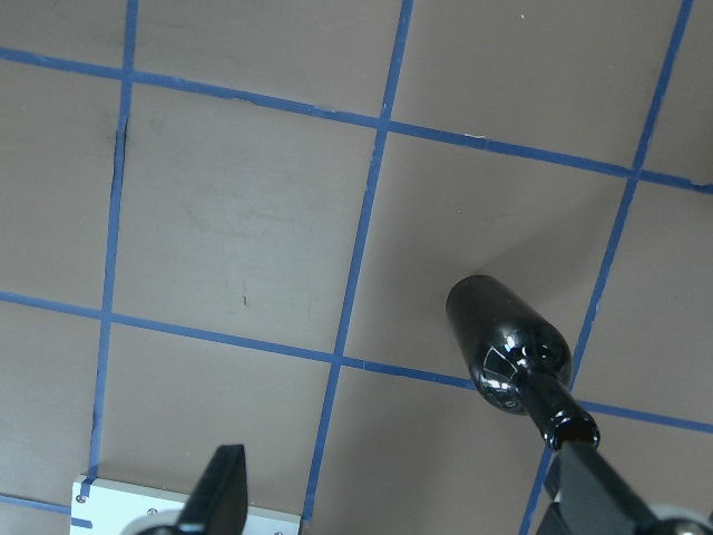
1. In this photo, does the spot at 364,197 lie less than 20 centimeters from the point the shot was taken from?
no
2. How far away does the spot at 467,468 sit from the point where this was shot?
55.8 centimeters
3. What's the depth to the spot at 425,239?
50.4 centimeters
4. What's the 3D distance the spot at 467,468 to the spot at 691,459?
24.0 centimeters
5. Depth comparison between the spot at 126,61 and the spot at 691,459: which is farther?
the spot at 691,459
